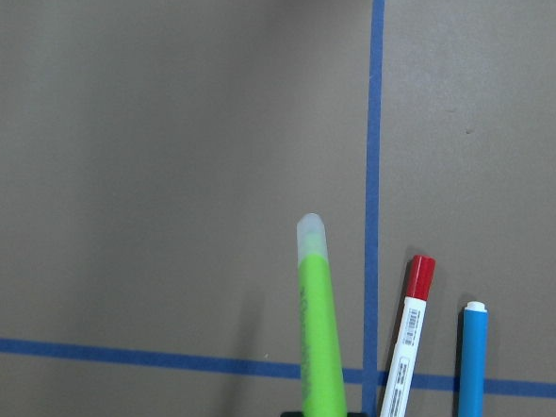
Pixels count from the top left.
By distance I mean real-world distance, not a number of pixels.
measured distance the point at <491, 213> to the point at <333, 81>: 0.162 m.
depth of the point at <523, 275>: 0.318 m.
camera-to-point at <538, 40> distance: 0.354 m.
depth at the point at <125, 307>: 0.328 m.
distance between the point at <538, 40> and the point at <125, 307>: 0.394 m.
